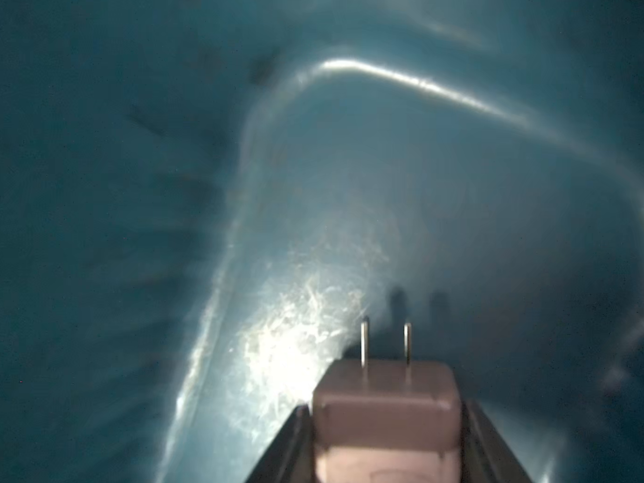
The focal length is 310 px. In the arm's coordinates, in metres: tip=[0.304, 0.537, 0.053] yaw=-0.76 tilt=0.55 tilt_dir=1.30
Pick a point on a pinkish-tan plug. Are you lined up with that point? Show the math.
Pinkish-tan plug: pixel (385, 448)
Going straight down, the gripper lands at: (383, 427)
Gap right in the image: about 0.005 m
Gap up in the image: about 0.005 m, ignoring height (the point only appears below the landing spot because of the viewpoint)
Image right, in the arm's axes = (cos(yaw), sin(yaw)) = (cos(-0.76), sin(-0.76)) = (0.725, -0.689)
Image up, in the arm's axes = (-sin(yaw), cos(yaw)) = (0.689, 0.725)
Move = gap right * image right + gap up * image up = 0.005 * (0.725, -0.689) + 0.005 * (0.689, 0.725) = (0.007, 0.000) m
Target = tip + move = (0.304, 0.537) + (0.007, 0.000) = (0.311, 0.537) m
Length of the move = sqrt(0.007^2 + 0.000^2) = 0.007 m
Lined up (within 0.02 m)? 0.007 < 0.02, so yes
